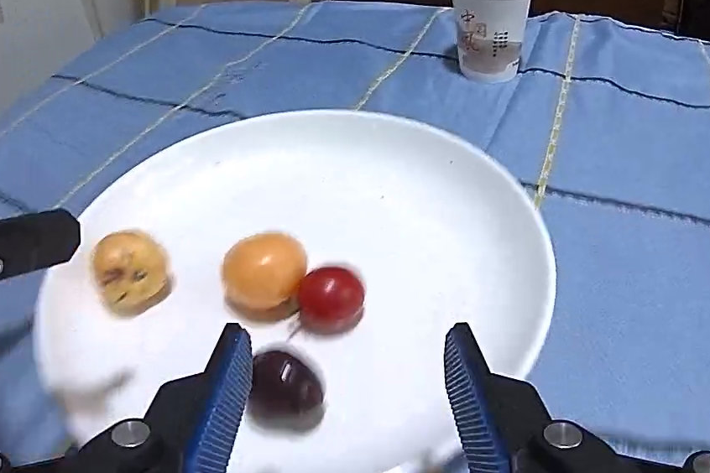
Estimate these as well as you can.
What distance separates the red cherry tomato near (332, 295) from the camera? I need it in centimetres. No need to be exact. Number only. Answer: 23
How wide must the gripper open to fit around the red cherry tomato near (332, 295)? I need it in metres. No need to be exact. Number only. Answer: 0.03
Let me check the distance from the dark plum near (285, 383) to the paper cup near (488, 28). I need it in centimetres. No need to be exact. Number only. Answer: 33
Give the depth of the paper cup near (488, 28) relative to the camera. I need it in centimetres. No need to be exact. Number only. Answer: 40
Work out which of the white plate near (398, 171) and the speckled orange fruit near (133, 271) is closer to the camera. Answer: speckled orange fruit
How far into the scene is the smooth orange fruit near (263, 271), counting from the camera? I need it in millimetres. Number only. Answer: 235
